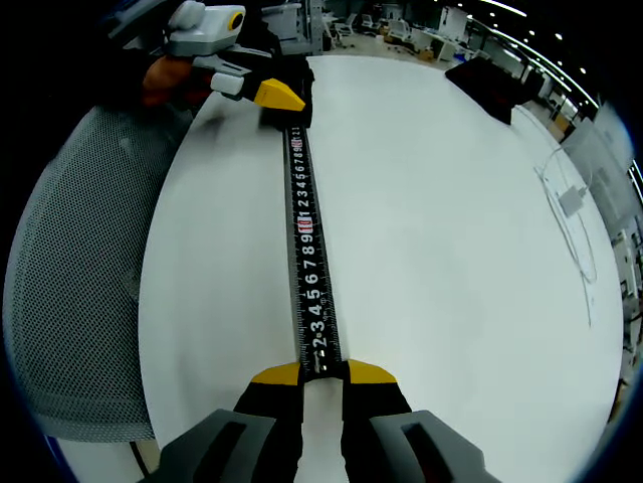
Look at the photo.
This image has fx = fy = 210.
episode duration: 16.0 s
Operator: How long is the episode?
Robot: 16.0 s
Operator: Distance of the point at (312, 429) from the lens? Measure in centimetres. Roughly is fine. Digits only.
Robot: 11
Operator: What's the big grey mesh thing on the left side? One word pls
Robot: Chair
Operator: Which is the closer of the two, the numbered steel blade at (304, 220) or the point at (487, 206)?
Robot: numbered steel blade at (304, 220)
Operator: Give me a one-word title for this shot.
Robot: Measuring
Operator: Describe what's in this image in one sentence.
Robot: A gripper with yellow-tipped fingers is at the end of a black measuring tape with white numbers laid across a white table, with another yellow-tipped gripper at the far end and an office in the background.
